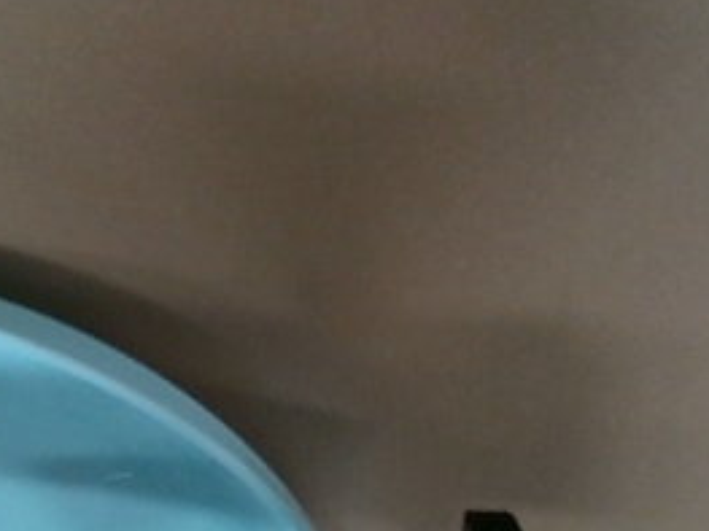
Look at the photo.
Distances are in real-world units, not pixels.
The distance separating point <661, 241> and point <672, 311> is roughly 12 millimeters.
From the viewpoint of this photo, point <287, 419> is 162 millimeters away.
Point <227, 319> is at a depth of 152 millimeters.
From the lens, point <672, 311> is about 158 millimeters away.
